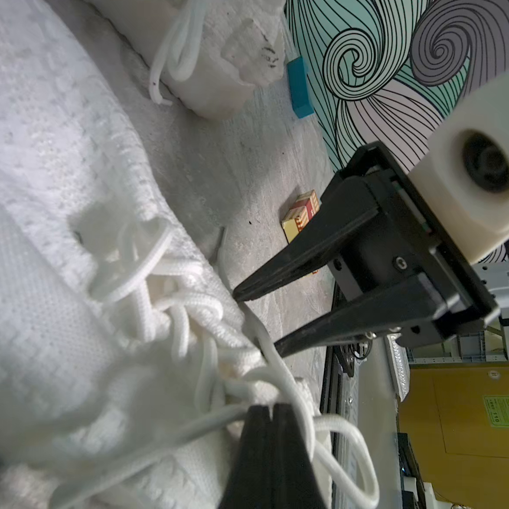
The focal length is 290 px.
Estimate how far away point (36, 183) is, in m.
0.08
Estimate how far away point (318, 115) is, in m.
0.63
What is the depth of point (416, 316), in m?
0.14
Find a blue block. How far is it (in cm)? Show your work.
Position in the image: (297, 70)
Opposite edges: (294, 59), (304, 116)
Apparent size = √((304 - 294)² + (116 - 59)²) = 58 px
Actual size ≈ 8.2 cm
Distance = focal length · actual size / apparent size = 290 · 8.2 / 58 = 41.0 cm
